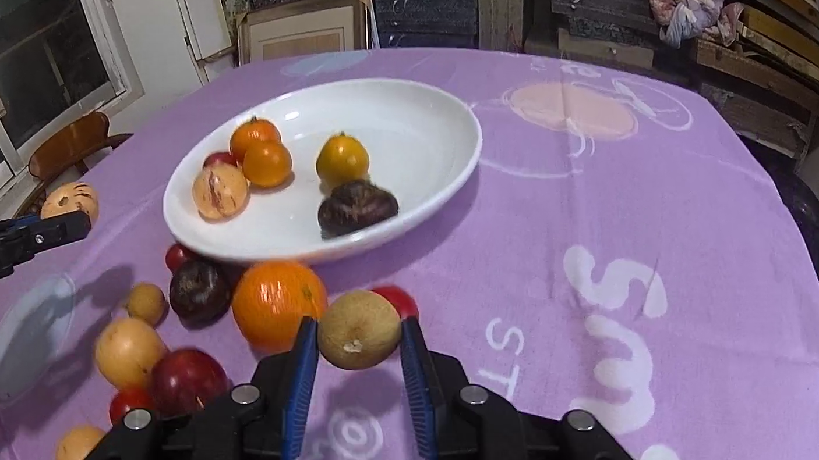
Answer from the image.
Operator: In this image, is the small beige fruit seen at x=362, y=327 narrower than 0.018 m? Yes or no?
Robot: No.
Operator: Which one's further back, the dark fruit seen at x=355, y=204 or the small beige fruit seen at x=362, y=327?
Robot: The dark fruit.
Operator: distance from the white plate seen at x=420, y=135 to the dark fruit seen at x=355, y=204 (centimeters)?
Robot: About 12.7 cm.
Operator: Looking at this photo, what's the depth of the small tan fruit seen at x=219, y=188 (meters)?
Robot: About 0.248 m.
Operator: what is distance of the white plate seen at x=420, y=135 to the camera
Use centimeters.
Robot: About 30.2 cm.
